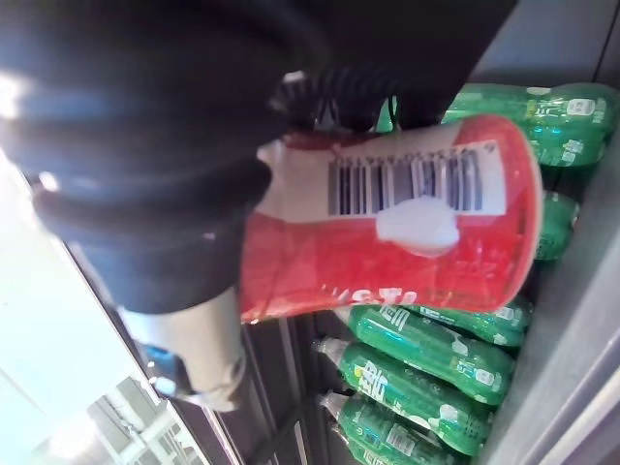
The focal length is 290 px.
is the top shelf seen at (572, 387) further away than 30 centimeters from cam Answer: No.
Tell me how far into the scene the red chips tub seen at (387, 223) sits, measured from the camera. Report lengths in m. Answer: 0.082 meters or so.
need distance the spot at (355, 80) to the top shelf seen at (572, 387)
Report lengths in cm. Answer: 15.3 centimeters or so.
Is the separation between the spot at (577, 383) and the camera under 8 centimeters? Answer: No.
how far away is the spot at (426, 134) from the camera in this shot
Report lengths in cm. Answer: Depth: 8.6 centimeters.
